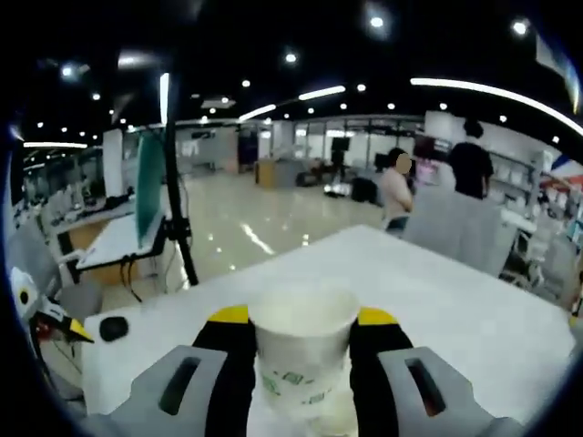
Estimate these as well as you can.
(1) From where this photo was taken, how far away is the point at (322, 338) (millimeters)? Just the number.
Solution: 72
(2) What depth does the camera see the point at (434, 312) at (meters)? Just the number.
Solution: 0.374
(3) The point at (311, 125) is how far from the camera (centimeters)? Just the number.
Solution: 514.2
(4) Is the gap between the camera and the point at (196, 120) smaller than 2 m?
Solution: No.
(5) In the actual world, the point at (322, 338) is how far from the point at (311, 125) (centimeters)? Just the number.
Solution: 583.2
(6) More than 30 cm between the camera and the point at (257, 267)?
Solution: Yes.
